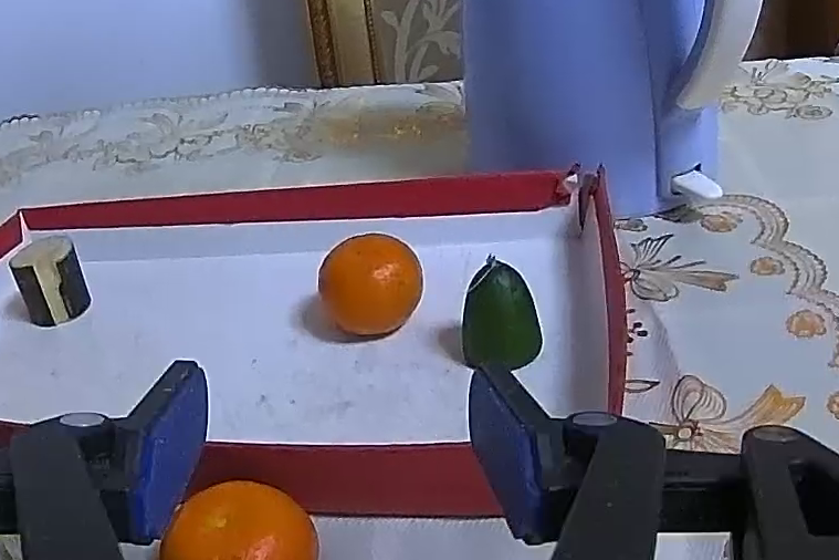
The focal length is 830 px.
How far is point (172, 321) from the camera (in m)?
0.384
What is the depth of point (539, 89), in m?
0.412
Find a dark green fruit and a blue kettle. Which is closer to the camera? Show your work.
Dark green fruit: at (499, 331), depth ~ 30.4 cm
Blue kettle: at (602, 26), depth ~ 38.9 cm
Comparison: 30.4 < 38.9
Answer: dark green fruit
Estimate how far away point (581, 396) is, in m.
0.283
